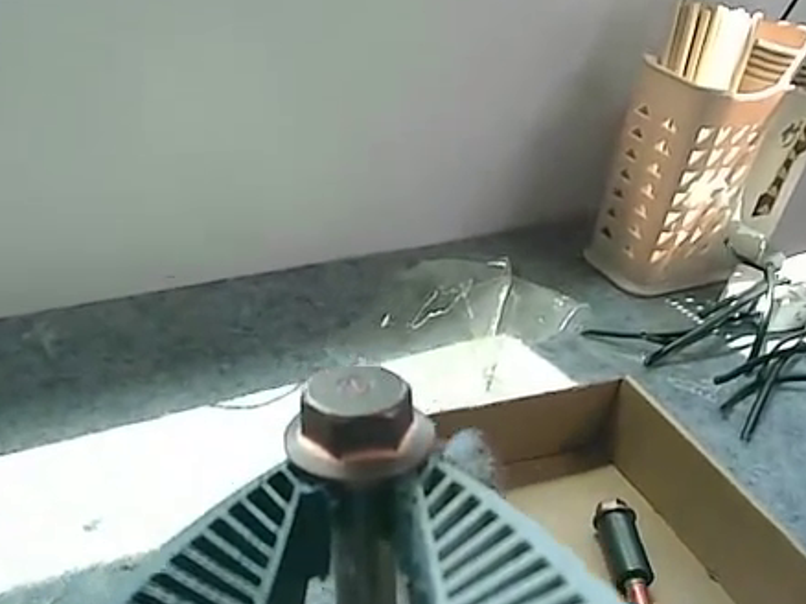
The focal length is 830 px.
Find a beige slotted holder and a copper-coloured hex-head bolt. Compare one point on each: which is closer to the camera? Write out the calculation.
Beige slotted holder: at (689, 142), depth ≈ 55.1 cm
Copper-coloured hex-head bolt: at (357, 429), depth ≈ 11.1 cm
Comparison: 11.1 < 55.1
Closer to the camera: copper-coloured hex-head bolt
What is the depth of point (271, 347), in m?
0.51
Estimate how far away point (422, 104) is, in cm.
56.0
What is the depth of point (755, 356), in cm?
55.2
